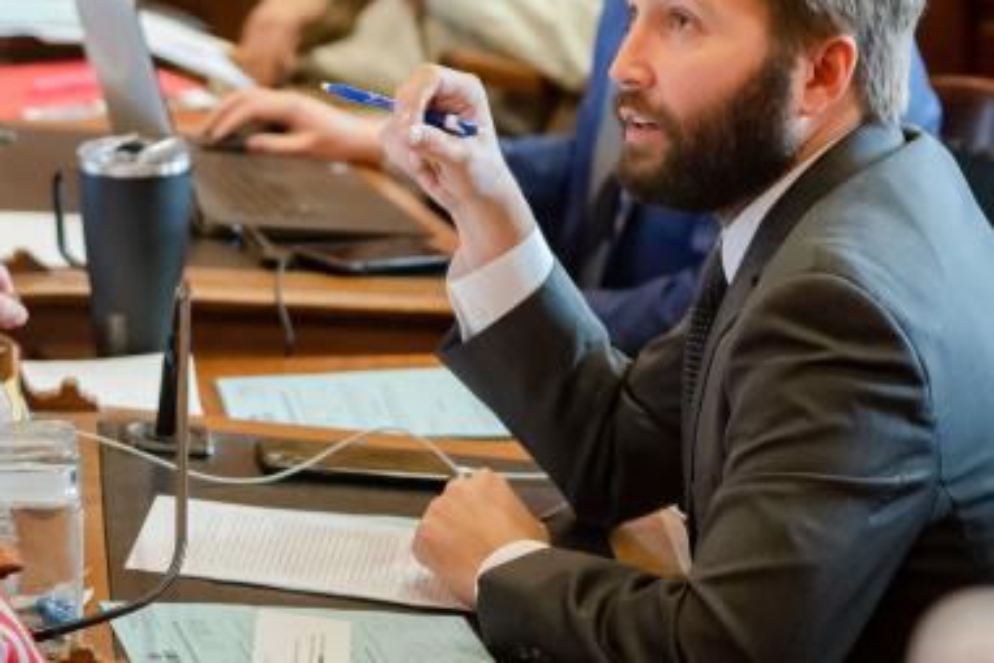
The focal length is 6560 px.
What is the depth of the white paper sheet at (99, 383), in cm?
505.1
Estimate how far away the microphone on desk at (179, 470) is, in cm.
423.4
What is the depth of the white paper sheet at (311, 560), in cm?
430.1
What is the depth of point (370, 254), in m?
5.668
